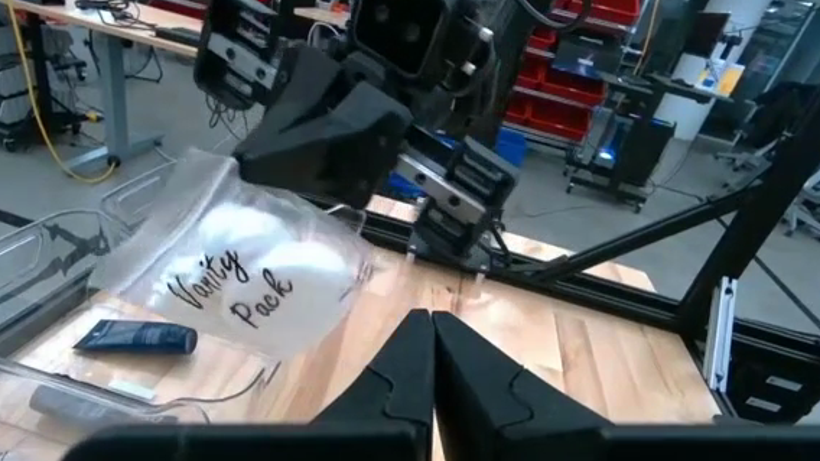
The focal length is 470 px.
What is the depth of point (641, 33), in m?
3.762
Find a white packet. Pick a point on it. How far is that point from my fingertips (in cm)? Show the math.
Where the fingertips would meet: pixel (432, 335), depth ≈ 11.0 cm
White packet: pixel (238, 263), depth ≈ 18.5 cm
Ahead = object depth - fingertip depth = 18.5 - 11.0 = 7.5 cm
Right of the fingertips ≈ -6.9 cm
Down from the fingertips ≈ -1.5 cm
Straight-line distance = √(ahead² + right² + down²) = √(7.5² + (-6.9)² + (-1.5)²) = 10.3 cm
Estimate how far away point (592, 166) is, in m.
3.897
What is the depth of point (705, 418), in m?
0.537
